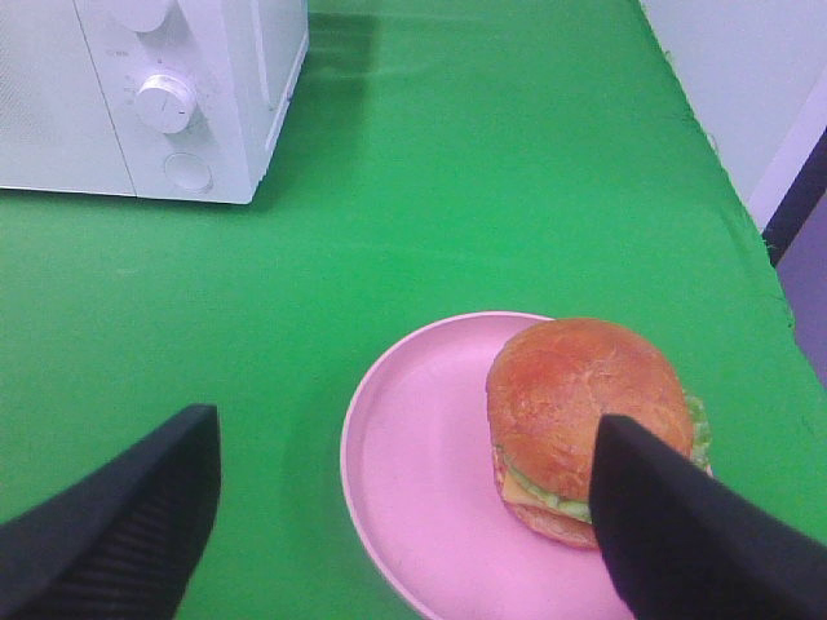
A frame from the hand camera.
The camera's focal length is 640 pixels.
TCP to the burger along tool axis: 6 inches
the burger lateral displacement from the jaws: Right: 3 inches
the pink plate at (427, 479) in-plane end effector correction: Right: 0 inches / down: 7 inches
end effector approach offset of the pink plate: 8 inches
